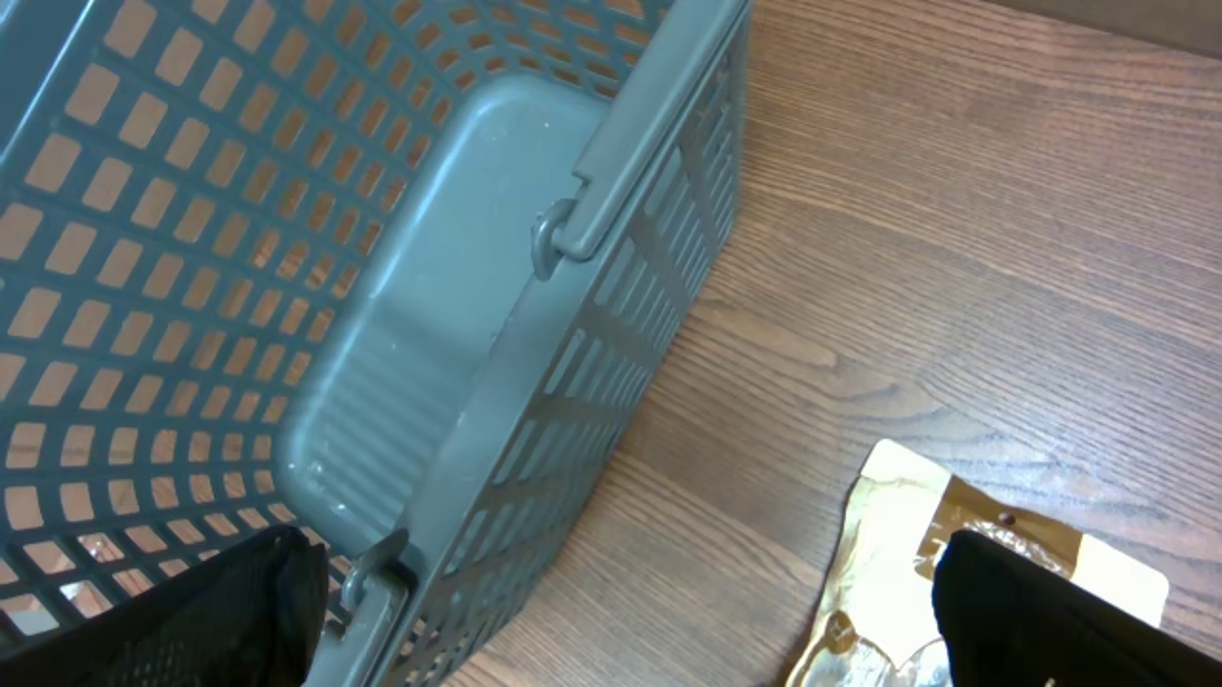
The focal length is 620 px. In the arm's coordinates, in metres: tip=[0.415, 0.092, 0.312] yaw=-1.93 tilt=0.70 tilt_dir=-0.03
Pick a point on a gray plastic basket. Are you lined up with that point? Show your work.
Gray plastic basket: at (333, 355)
Where the gripper would land, going straight down: (740, 495)
Error right in the image ≈ -0.299 m
Error up in the image ≈ 0.097 m
Image right, in the arm's axes = (cos(yaw), sin(yaw)) = (cos(-1.93), sin(-1.93)) = (-0.352, -0.936)
Image up, in the arm's axes = (-sin(yaw), cos(yaw)) = (0.936, -0.352)
Move = error right × image right + error up × image up = -0.299 × (-0.352, -0.936) + 0.097 × (0.936, -0.352) = (0.196, 0.246) m
Goal = tip + move = (0.415, 0.092) + (0.196, 0.246) = (0.611, 0.338) m
Distance to move = √(0.196² + 0.246²) = 0.315 m
Lined up (within 0.02 m)? 0.315 ≥ 0.02, so no
